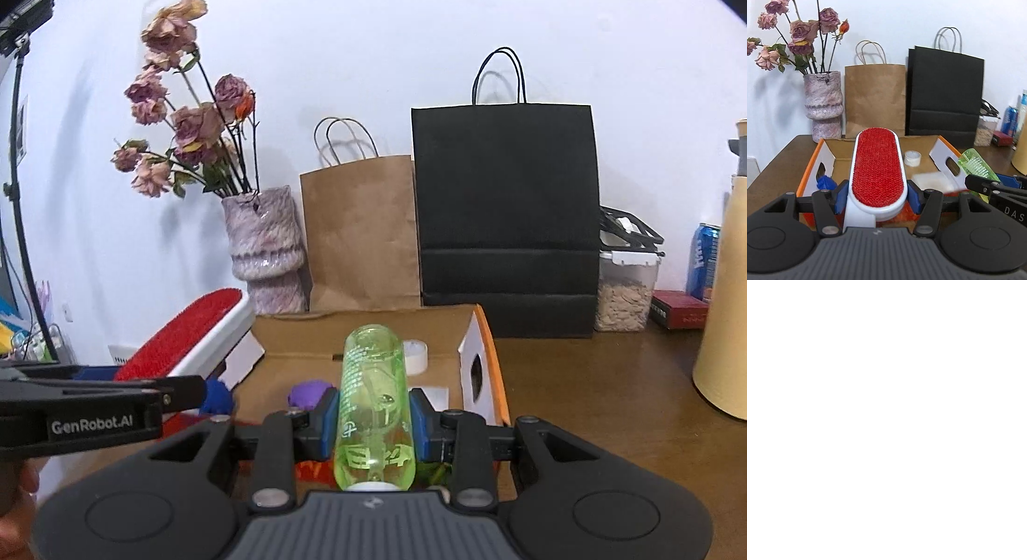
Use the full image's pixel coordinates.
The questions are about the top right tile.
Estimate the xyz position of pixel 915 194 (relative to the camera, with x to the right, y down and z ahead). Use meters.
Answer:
(0.022, 0.041, 0.115)

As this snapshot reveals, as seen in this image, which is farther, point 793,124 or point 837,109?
point 793,124

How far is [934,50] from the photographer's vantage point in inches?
16.72

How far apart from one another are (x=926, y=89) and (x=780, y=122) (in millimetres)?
612

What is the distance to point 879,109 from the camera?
1.707 feet

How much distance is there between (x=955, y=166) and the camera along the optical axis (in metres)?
0.357

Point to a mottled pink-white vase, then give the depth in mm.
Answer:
(824,105), 460 mm

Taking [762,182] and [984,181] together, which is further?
[762,182]

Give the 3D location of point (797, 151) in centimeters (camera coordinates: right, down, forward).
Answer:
(-29.4, 3.8, 47.1)

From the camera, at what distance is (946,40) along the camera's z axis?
496 mm

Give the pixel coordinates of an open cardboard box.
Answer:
[844,149]

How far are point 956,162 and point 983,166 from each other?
186 millimetres

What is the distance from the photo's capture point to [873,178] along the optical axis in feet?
0.455

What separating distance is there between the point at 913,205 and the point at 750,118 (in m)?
0.848

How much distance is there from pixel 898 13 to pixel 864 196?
23.68 inches

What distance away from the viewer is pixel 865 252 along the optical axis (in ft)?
0.150

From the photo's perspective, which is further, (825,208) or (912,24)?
(912,24)

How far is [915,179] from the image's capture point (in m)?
0.316

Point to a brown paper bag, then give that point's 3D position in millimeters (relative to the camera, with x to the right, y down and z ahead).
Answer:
(874, 101), at (-38, -126, 516)

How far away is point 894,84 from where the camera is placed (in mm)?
499

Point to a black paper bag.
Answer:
(943, 94)
